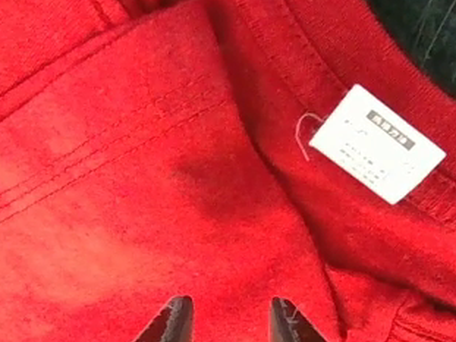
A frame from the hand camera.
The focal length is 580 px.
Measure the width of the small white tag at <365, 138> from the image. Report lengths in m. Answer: 0.018 metres
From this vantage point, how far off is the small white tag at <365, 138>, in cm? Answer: 13.2 centimetres
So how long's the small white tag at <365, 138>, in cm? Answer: 2.6 centimetres
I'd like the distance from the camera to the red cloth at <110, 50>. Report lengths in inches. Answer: 5.4 inches
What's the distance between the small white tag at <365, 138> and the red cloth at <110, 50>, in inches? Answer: 2.5 inches
